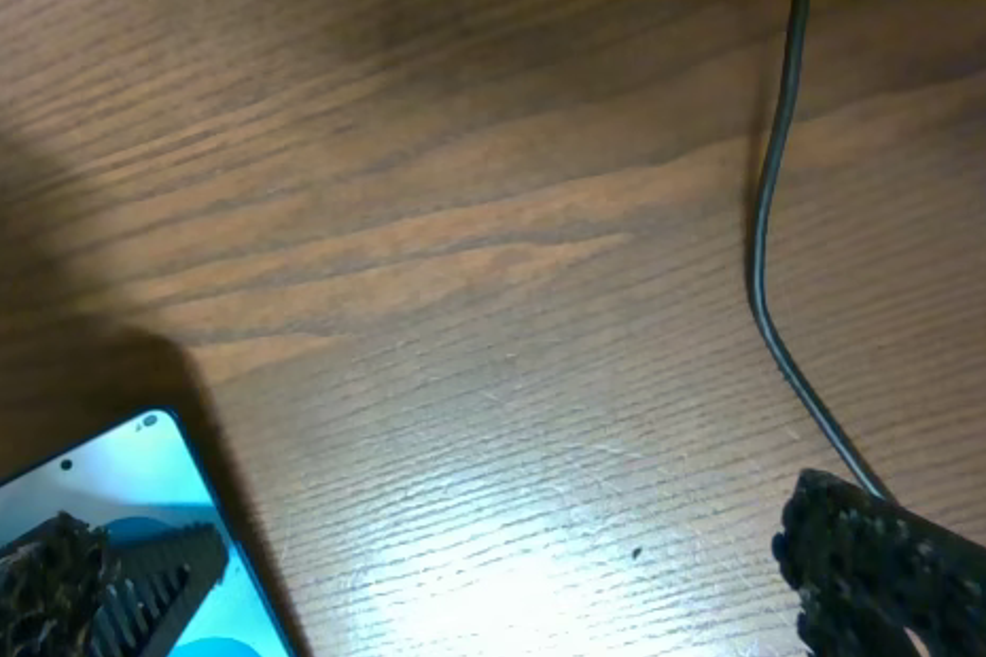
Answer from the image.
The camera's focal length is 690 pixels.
* **the phone offset left or right of the gripper:** 9.3 cm left
* **forward gap from fingertips along the approach axis to the phone:** 10.5 cm
